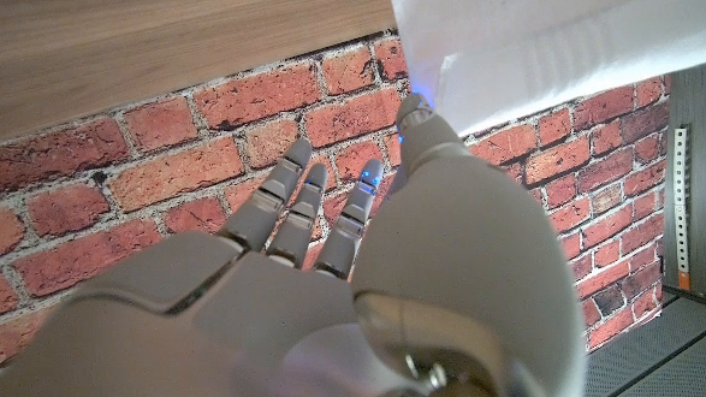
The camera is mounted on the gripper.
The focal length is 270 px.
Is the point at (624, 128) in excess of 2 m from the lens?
no

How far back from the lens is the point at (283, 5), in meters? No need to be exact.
0.29 m

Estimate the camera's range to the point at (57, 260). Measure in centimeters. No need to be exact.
38 cm

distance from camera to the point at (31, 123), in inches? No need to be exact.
13 in

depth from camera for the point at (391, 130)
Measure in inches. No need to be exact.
20 in

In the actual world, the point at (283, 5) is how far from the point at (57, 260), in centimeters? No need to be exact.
46 cm

